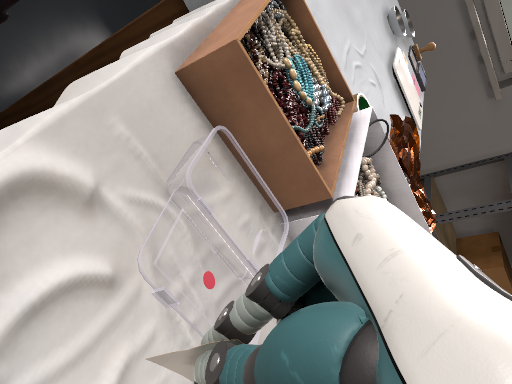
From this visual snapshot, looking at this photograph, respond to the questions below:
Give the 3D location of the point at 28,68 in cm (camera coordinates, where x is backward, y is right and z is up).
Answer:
(-112.8, -60.1, 32.6)

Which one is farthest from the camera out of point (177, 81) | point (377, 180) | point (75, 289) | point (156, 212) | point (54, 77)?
point (54, 77)

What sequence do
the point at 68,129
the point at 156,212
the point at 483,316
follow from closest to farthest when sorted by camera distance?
1. the point at 483,316
2. the point at 68,129
3. the point at 156,212

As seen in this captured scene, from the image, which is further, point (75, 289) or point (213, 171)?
point (213, 171)

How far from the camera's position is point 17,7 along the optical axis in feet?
3.758

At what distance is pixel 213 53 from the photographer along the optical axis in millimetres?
380

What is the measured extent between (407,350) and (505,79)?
2548mm

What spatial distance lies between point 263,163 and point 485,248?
2478 mm

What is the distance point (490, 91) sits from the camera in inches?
86.01

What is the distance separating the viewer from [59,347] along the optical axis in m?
0.254

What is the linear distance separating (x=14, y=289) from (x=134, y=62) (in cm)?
21.1

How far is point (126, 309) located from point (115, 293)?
14 millimetres

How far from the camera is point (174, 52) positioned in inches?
16.28

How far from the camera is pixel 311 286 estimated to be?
157 mm

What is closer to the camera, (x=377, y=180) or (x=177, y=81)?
(x=177, y=81)

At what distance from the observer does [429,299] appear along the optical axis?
0.086 m

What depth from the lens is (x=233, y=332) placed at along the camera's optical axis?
17.5cm

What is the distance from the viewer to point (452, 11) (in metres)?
2.030

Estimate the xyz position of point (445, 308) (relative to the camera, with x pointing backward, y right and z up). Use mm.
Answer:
(-82, 37, -22)

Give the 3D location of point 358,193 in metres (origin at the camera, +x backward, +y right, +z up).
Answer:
(-0.607, 0.146, -0.002)

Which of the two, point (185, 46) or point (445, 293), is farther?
point (185, 46)

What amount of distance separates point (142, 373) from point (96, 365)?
0.124ft

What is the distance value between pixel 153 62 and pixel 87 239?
0.180 meters
